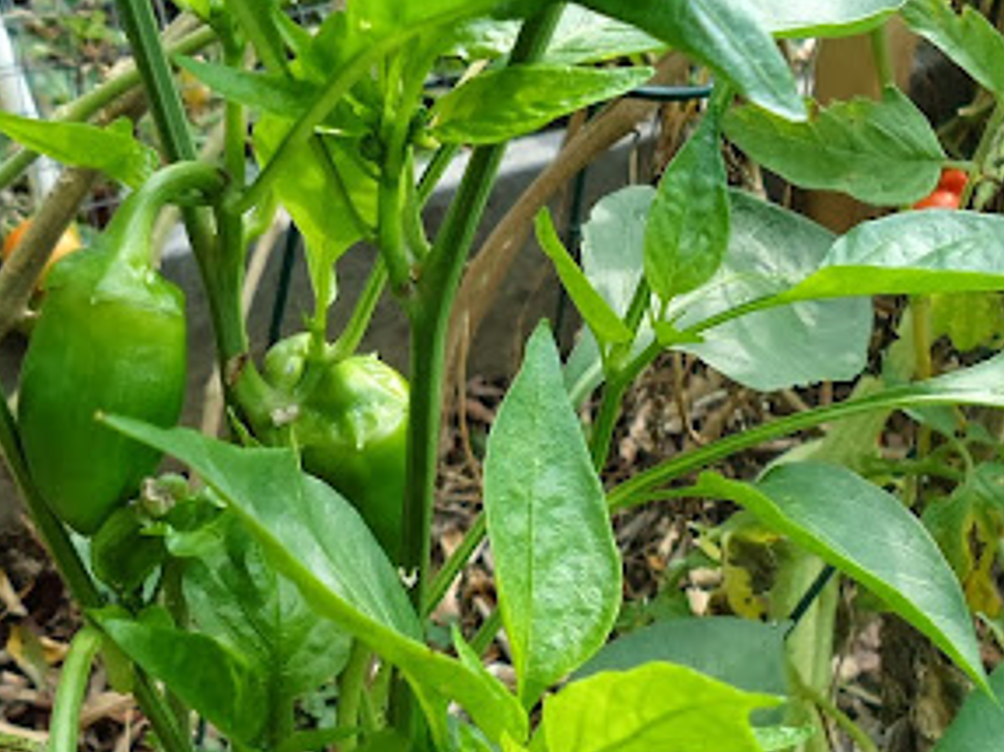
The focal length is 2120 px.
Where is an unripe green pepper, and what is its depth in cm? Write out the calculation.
Pixel: (106, 362)
Opposite edges: (64, 522), (162, 169)
Span in the image = sqrt((162 - 64)**2 + (522 - 169)**2) = 366 px
Real span ~ 8.6 cm
Depth = focal length * real span / span in the image = 2120 * 8.6 / 366 = 49.8 cm
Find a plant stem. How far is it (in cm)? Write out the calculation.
Pixel: (439, 313)
Opposite edges: (411, 578), (543, 5)
Span in the image = sqrt((543 - 411)**2 + (578 - 5)**2) = 588 px
Real span ~ 14.8 cm
Depth = focal length * real span / span in the image = 2120 * 14.8 / 588 = 53.4 cm
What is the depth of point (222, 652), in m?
0.528
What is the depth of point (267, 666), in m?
0.547
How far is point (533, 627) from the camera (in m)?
0.521
